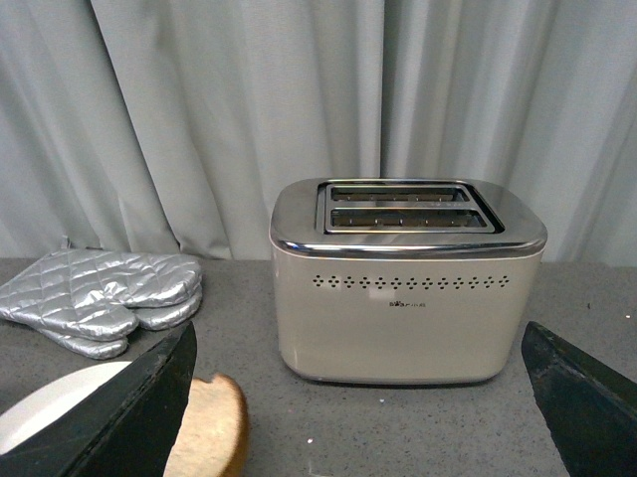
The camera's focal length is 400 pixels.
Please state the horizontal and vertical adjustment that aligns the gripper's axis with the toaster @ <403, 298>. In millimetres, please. right 65, down 146
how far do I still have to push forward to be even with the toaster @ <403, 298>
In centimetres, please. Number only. 20.1
